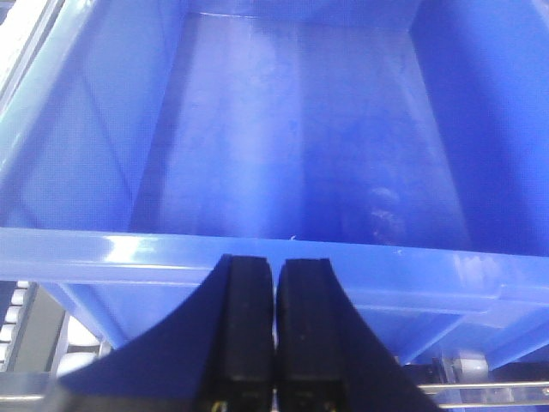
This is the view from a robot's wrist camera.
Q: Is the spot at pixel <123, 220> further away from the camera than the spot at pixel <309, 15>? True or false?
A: False
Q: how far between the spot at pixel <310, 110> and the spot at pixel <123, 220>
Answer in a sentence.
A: I get 0.238 m.
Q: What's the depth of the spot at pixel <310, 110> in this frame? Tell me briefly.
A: Looks like 0.481 m.
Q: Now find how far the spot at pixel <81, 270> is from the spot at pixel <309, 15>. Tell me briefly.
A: Best guess: 0.488 m.
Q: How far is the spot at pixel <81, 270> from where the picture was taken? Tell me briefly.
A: Close to 0.181 m.
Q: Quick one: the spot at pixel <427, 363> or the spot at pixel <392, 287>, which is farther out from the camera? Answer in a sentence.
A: The spot at pixel <427, 363> is farther.
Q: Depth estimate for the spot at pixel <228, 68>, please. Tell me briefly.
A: 0.513 m.
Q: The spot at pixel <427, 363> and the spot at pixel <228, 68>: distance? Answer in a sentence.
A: The distance is about 0.374 m.
